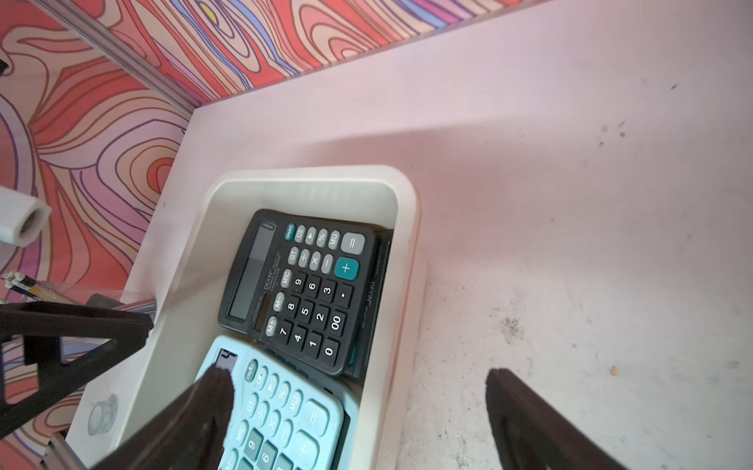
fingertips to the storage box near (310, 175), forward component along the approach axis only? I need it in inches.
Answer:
5.7
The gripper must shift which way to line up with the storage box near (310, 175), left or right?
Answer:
left
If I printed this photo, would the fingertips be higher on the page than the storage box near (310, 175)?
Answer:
no
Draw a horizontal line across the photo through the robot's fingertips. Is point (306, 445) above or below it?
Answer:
below
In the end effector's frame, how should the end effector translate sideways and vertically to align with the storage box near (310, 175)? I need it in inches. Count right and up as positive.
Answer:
(-1.7, 1.3)
